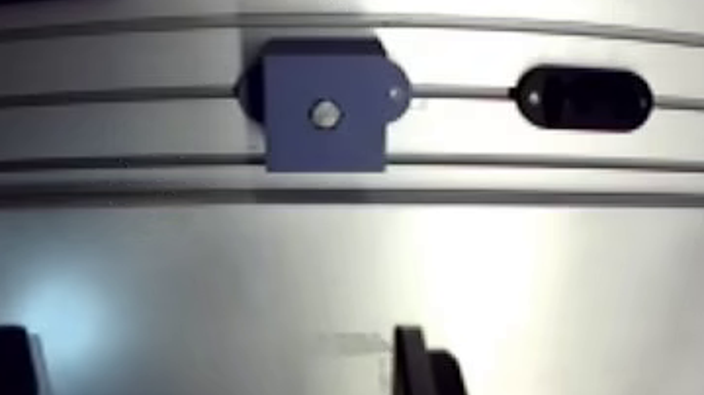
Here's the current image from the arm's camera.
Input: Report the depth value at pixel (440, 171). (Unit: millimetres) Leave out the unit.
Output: 543
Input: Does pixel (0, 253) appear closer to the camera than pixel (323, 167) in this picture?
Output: nope
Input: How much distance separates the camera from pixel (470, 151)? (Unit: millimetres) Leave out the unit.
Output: 538
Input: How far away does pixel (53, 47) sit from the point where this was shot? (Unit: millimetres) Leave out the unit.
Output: 499
